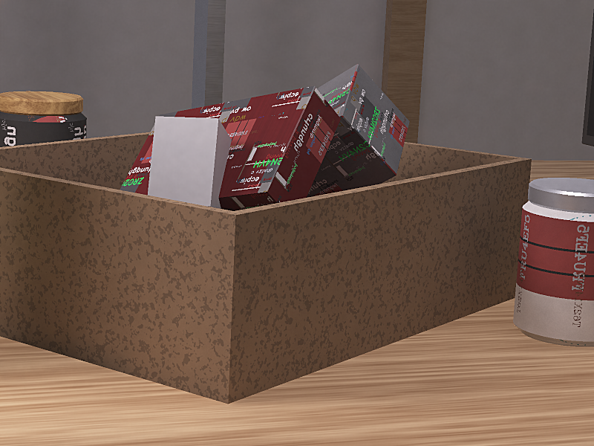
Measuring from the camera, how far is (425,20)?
12.409 ft

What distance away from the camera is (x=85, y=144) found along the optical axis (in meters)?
1.091

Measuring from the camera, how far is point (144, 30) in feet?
12.122

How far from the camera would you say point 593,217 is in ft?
3.164

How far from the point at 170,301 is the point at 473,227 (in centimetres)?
30.9

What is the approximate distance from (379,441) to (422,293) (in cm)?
24.7

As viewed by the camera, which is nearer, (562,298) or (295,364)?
(295,364)

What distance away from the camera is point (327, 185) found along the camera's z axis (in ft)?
3.465

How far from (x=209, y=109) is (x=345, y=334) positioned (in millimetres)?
232

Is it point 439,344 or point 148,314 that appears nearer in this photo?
point 148,314

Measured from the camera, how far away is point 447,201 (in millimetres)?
1006

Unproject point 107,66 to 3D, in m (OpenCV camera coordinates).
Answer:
(-0.535, -0.441, 3.696)

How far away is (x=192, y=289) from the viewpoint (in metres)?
0.824

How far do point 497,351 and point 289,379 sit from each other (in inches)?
7.05

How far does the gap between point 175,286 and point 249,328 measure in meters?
0.055

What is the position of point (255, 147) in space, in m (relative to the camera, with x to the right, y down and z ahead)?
(-0.031, -0.056, 0.965)

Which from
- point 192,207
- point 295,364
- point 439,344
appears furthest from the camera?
point 439,344

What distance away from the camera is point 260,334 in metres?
0.835

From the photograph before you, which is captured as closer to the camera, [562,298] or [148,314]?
[148,314]

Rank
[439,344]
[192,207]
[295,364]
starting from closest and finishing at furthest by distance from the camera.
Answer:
[192,207] → [295,364] → [439,344]

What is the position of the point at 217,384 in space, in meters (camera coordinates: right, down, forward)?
(-0.050, 0.101, 0.821)

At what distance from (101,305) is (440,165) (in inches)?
15.63

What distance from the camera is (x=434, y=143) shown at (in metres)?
3.912
